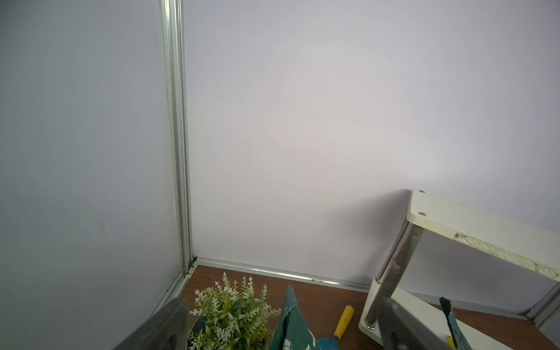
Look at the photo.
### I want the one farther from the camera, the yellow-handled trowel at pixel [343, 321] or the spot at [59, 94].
The yellow-handled trowel at pixel [343, 321].

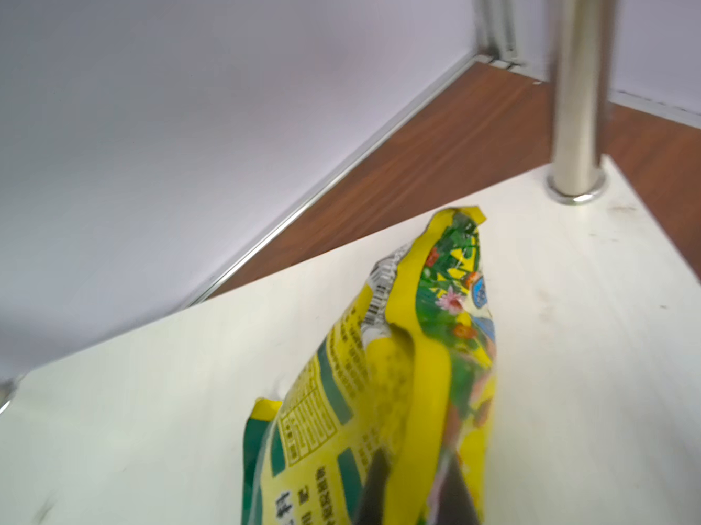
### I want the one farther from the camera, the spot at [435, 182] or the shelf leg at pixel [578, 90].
The spot at [435, 182].

